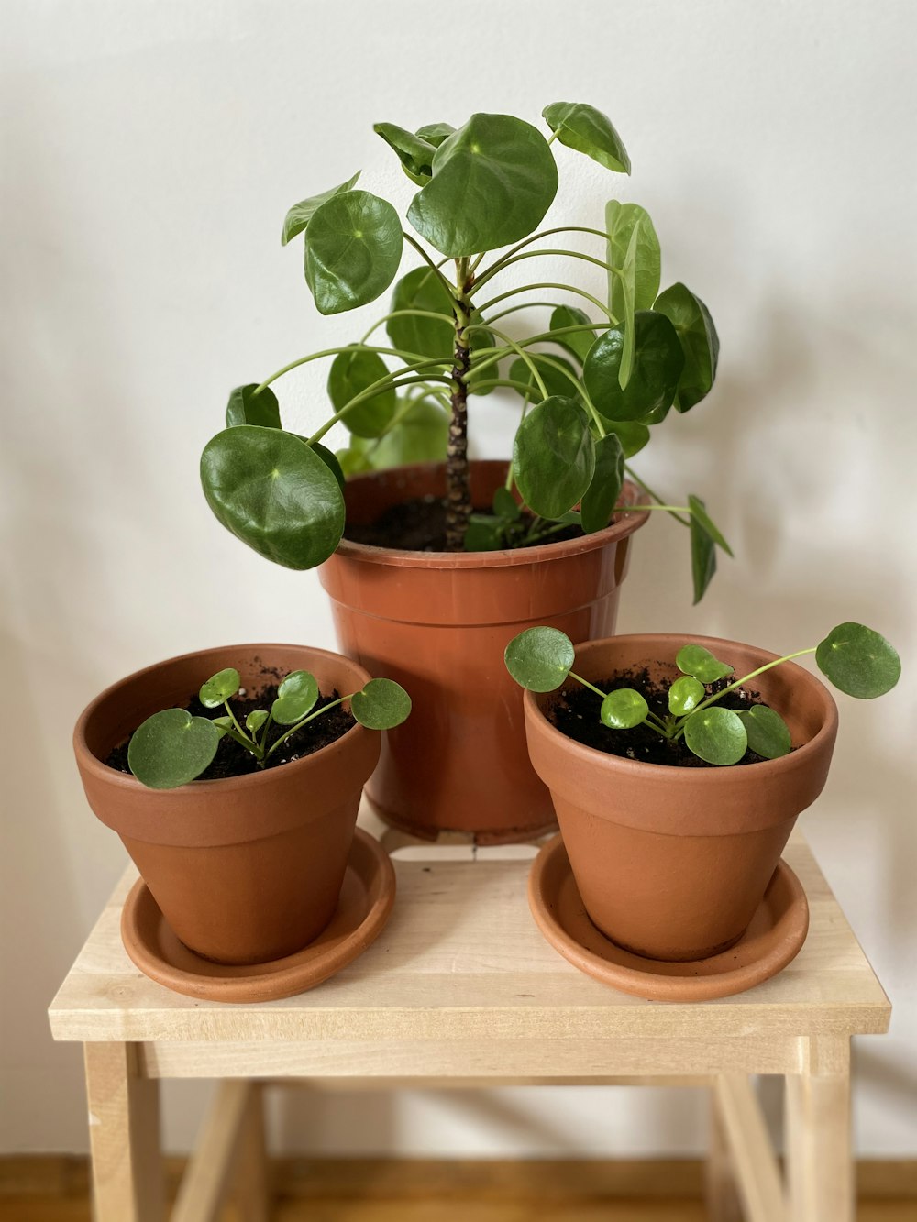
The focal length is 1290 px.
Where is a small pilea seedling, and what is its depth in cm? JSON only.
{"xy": [699, 704], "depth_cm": 54.7}
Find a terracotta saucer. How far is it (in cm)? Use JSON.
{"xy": [663, 975], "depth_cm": 52.8}
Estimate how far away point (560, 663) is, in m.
0.521
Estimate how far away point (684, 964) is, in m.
0.538
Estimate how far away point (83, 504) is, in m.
0.733
